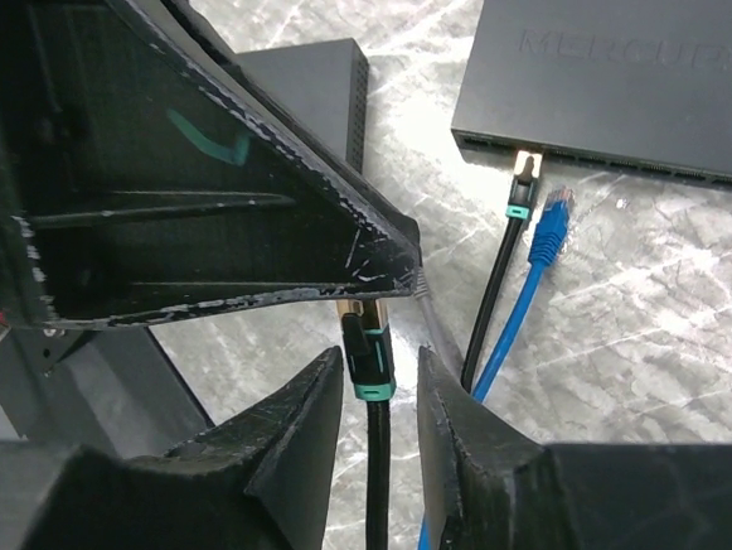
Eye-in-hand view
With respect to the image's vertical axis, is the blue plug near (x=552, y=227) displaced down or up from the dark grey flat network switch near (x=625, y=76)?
Down.
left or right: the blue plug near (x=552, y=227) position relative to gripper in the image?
Right.
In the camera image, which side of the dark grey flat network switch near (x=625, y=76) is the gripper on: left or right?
Left.
